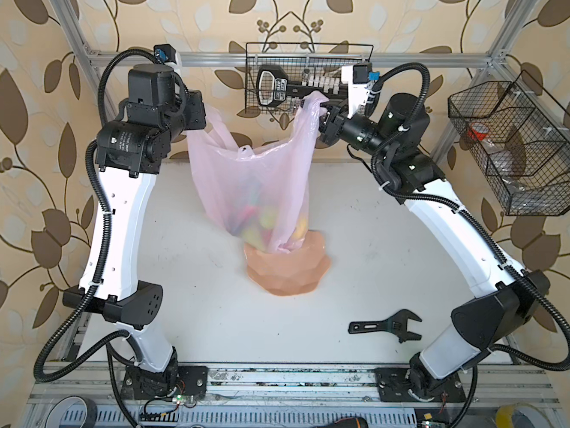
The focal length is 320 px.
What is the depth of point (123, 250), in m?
0.429
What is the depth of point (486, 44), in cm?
90.7
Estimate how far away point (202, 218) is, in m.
0.847
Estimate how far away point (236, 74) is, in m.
0.985
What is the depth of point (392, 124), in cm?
50.8
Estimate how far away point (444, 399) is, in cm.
73.2
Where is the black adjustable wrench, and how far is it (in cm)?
(397, 322), 83.4 cm
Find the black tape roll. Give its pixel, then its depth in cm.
(68, 419), 71.7 cm
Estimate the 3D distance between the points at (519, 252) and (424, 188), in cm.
57.6
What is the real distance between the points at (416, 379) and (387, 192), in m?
0.429
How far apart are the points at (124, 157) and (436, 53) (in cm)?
93.1
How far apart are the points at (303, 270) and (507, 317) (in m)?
0.544
